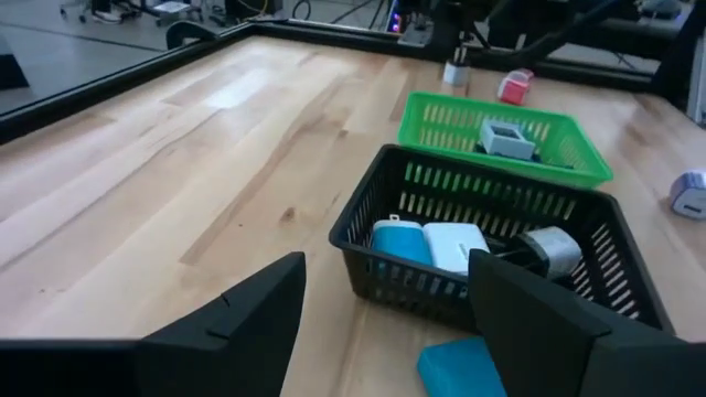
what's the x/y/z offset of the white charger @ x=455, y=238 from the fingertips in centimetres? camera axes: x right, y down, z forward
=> (5.1, 0.4, 10.9)
